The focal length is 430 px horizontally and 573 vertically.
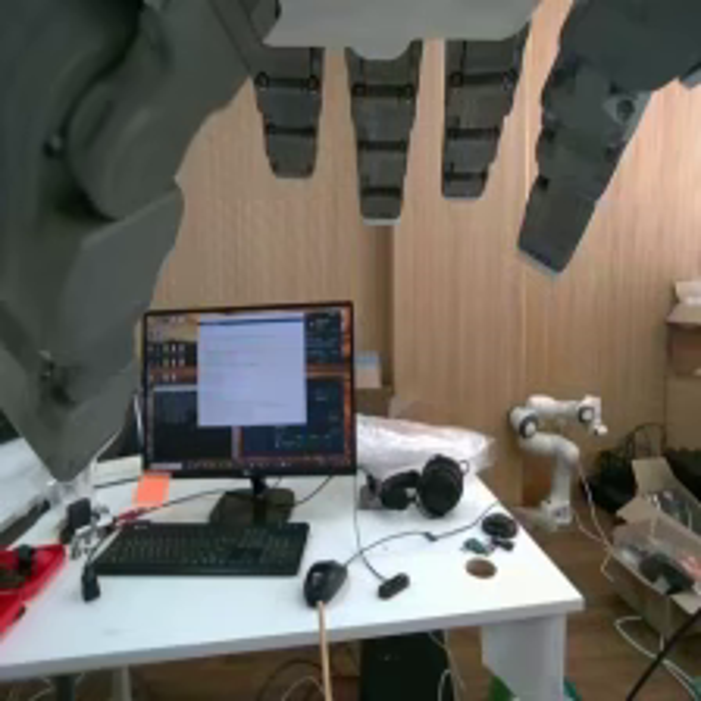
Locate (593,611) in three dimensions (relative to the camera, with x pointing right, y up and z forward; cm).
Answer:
(108.1, -90.0, 193.1)

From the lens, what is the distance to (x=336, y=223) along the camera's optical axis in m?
2.676

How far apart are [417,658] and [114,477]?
3.143ft

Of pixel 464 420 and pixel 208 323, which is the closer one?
pixel 208 323

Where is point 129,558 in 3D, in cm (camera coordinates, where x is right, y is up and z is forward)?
(-46.8, -32.9, 88.5)

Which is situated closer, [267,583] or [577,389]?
[267,583]

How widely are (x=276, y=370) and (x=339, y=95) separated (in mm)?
2002

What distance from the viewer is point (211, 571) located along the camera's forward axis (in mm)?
856

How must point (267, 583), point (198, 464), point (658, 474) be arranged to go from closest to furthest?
1. point (267, 583)
2. point (198, 464)
3. point (658, 474)

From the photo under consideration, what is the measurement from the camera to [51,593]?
2.693 feet

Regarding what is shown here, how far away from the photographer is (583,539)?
7.976 feet

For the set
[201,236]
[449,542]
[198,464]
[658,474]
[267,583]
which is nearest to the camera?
[267,583]

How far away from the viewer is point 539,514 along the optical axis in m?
2.493

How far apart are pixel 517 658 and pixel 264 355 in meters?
0.725

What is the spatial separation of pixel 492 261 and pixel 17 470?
7.662 ft

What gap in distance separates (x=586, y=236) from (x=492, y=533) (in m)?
2.267

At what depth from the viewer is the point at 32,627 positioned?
741mm

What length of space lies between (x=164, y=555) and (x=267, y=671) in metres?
1.002

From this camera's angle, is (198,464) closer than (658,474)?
Yes

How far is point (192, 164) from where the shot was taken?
2574 mm

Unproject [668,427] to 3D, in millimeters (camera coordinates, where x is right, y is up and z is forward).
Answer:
(2010, -378, 2728)

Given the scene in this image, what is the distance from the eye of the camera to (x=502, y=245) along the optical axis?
8.439ft

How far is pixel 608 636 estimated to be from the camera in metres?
1.799
